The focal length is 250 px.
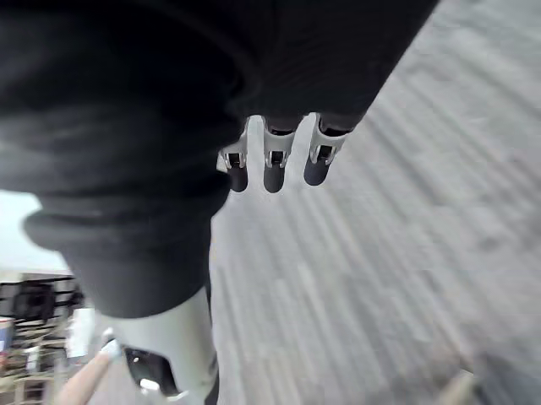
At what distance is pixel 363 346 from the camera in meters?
0.63

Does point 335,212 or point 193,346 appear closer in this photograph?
point 193,346

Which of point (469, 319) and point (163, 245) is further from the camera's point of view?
point (469, 319)

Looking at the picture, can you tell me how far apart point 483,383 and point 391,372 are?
17.0 centimetres

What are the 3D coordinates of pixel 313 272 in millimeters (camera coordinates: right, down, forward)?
(150, 187, 791)

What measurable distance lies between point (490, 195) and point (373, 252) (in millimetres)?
263

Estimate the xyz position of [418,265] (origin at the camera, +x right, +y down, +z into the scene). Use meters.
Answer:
(0.340, 0.116, 0.564)

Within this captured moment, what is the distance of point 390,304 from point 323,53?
0.66 m

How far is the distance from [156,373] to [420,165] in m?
0.67

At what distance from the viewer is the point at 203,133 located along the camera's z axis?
2.05 inches

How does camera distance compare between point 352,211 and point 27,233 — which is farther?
point 352,211

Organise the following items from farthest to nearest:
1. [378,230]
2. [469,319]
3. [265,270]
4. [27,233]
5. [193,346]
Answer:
[265,270]
[378,230]
[469,319]
[193,346]
[27,233]

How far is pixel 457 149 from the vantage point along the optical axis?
0.54 meters

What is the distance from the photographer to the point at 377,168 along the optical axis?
0.68m

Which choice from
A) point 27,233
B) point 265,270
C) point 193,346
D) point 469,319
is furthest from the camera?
point 265,270

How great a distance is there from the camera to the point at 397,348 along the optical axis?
22.45 inches

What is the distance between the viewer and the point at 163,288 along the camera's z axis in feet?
0.21

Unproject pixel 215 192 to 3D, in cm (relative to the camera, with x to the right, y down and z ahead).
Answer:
(-1.2, -0.5, 6.3)

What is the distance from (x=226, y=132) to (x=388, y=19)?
4.1cm

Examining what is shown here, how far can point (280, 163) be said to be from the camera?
164 millimetres

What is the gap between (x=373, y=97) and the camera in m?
0.08

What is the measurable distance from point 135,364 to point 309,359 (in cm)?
80.5

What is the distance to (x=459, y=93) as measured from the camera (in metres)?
0.55
